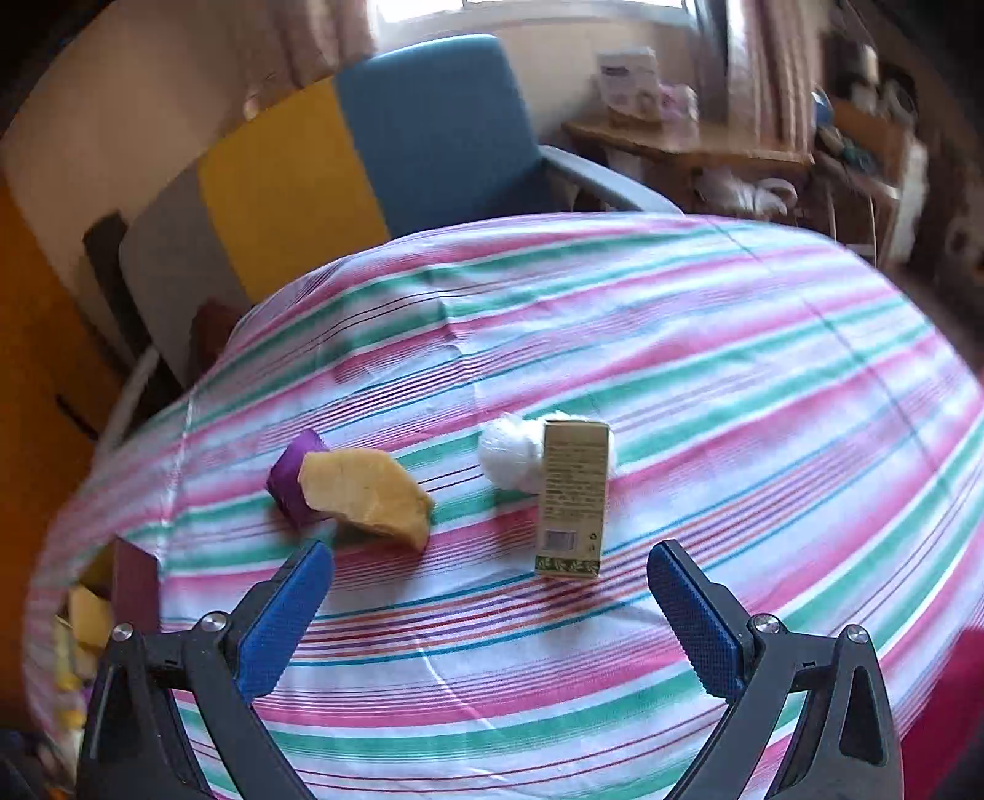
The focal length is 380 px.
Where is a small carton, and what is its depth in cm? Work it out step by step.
Location: (571, 499)
Opposite edges: (538, 496), (608, 497)
Apparent size = √((608 - 538)² + (497 - 496)²) = 70 px
Real size ≈ 3.1 cm
Distance = focal length · real size / apparent size = 380 · 3.1 / 70 = 16.8 cm
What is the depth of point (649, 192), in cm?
45.9
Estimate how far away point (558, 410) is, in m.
0.248
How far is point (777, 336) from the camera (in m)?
0.238
